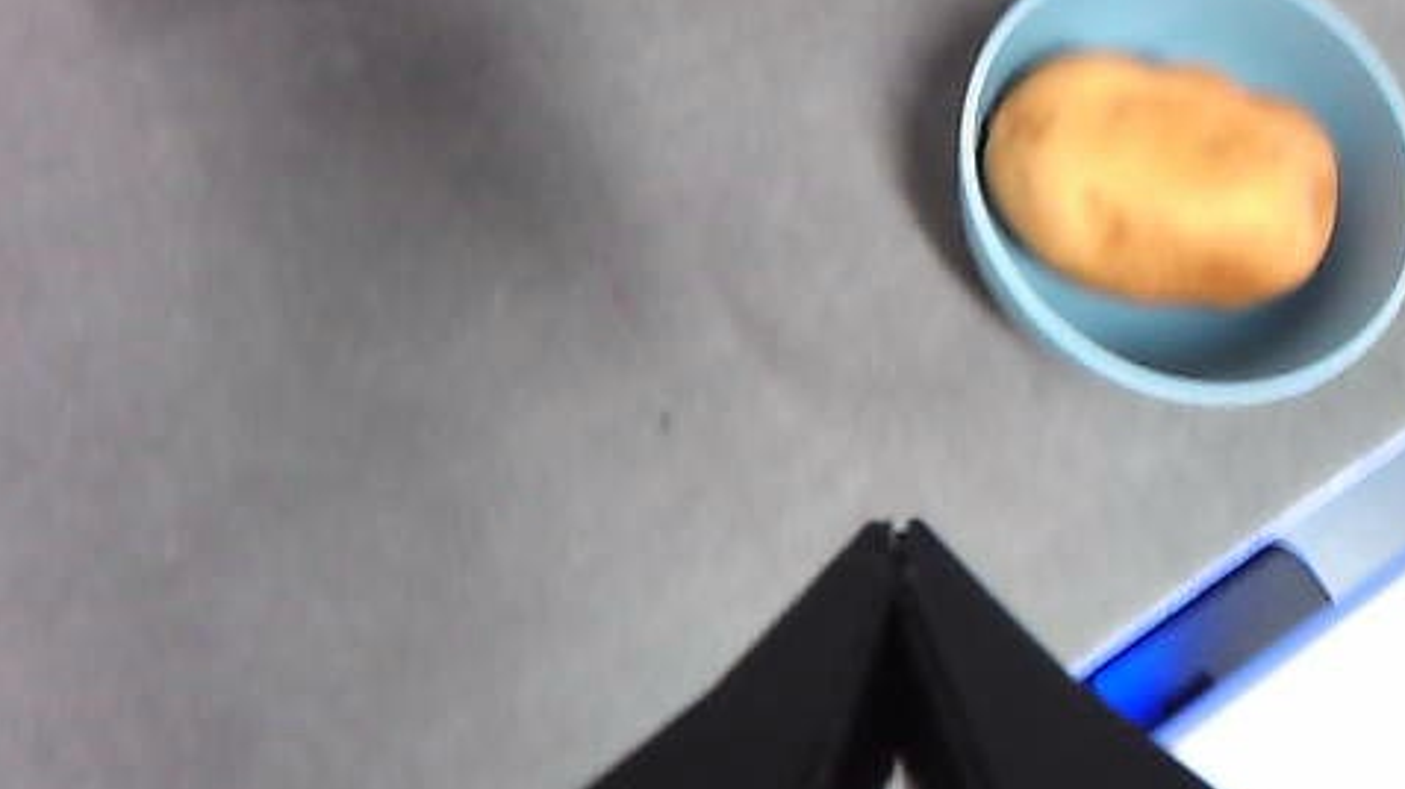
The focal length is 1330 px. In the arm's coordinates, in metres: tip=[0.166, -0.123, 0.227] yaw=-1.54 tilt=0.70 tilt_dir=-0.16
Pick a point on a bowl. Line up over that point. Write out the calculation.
Bowl: at (1182, 348)
Spot straight below the gripper: (764, 702)
Gap right in the picture ≈ 0.109 m
Gap up in the picture ≈ 0.090 m
Picture right, in the arm's axes = (cos(yaw), sin(yaw)) = (cos(-1.54), sin(-1.54)) = (0.031, -1.000)
Picture up, in the arm's axes = (-sin(yaw), cos(yaw)) = (1.000, 0.031)
Move = gap right * picture right + gap up * picture up = 0.109 * (0.031, -1.000) + 0.090 * (1.000, 0.031) = (0.093, -0.106) m
New position = tip + move = (0.166, -0.123) + (0.093, -0.106) = (0.259, -0.229) m
Length of the move = sqrt(0.093^2 + (-0.106)^2) = 0.141 m
Lined up already (within 0.02 m)? 0.141 >= 0.02, so no
